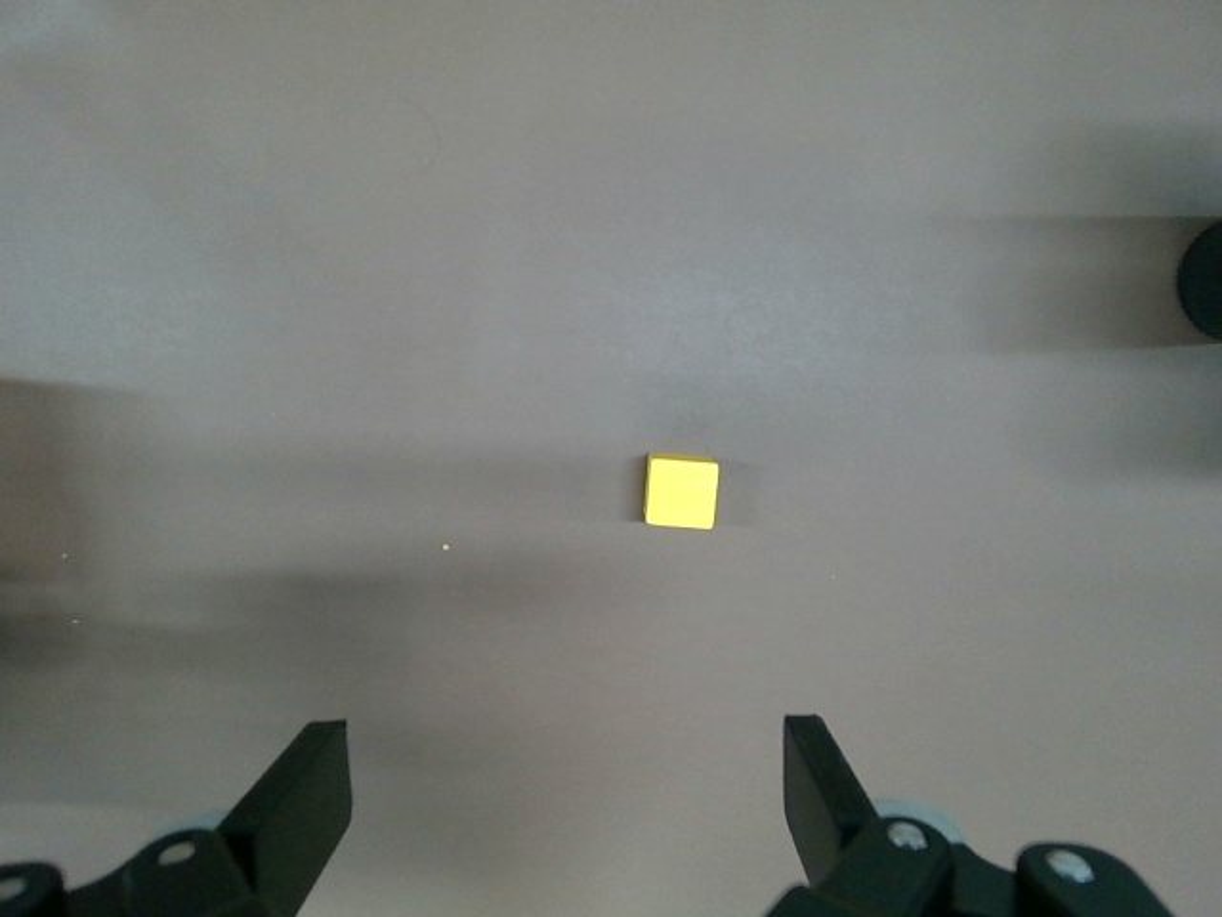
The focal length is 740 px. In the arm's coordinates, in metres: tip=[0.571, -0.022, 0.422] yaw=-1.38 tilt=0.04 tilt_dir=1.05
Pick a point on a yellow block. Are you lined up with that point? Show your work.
Yellow block: pixel (680, 482)
Where the gripper would land: (613, 488)
Offset right in the picture ≈ 0.050 m
Offset up in the picture ≈ 0.010 m
Picture right, in the arm's axes = (cos(yaw), sin(yaw)) = (cos(-1.38), sin(-1.38)) = (0.190, -0.982)
Picture up, in the arm's axes = (-sin(yaw), cos(yaw)) = (0.982, 0.190)
Move = offset right × picture right + offset up × picture up = 0.050 × (0.190, -0.982) + 0.010 × (0.982, 0.190) = (0.019, -0.047) m
Goal = tip + move = (0.571, -0.022) + (0.019, -0.047) = (0.590, -0.069) m
Distance to move = √(0.019² + (-0.047)²) = 0.051 m
Lined up (within 0.02 m)? 0.051 ≥ 0.02, so no
